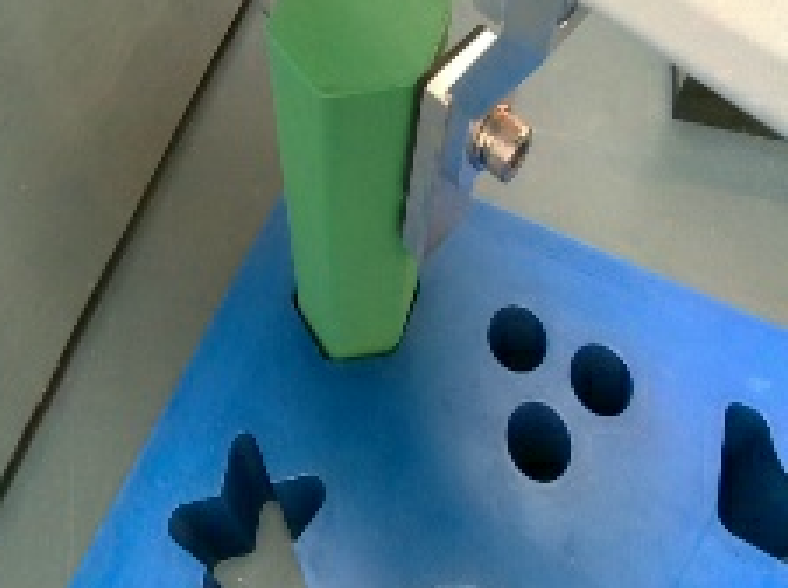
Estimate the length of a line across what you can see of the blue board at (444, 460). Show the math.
Physical size ~ 19.2 cm
Edges: (141, 460), (775, 460)
Size in pixels = 775 - 141 = 634 px
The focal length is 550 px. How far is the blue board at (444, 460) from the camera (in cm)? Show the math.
Depth = focal length * physical size / size in pixels = 550 * 19.2 / 634 = 16.7 cm
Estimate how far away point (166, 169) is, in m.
0.294
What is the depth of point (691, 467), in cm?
16.4
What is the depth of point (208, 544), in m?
0.182
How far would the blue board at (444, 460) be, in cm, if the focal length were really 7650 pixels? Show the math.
Depth = focal length * physical size / size in pixels = 7650 * 19.2 / 634 = 231.7 cm
